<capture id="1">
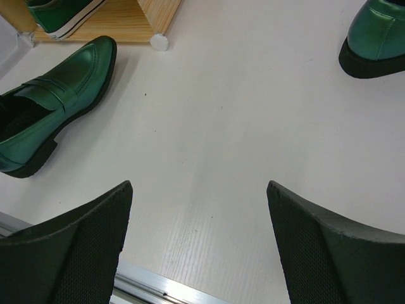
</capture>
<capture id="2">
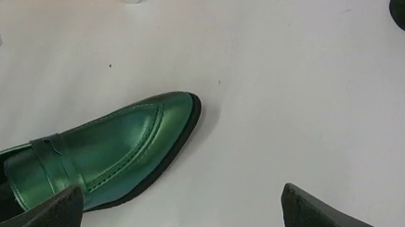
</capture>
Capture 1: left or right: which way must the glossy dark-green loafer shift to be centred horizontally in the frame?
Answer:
right
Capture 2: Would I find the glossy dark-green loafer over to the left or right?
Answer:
left
